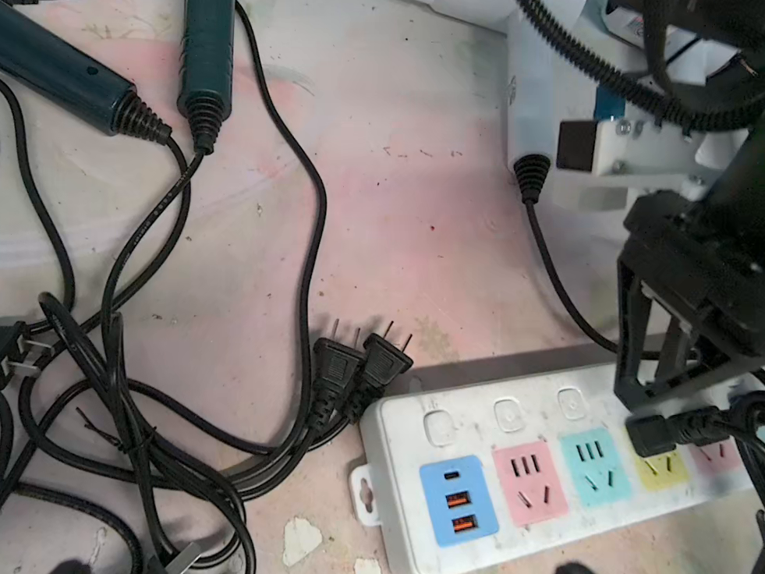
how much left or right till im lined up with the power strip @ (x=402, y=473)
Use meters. 0.037 right
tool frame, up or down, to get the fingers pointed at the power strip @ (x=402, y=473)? down
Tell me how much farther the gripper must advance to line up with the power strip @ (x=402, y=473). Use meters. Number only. 0.117
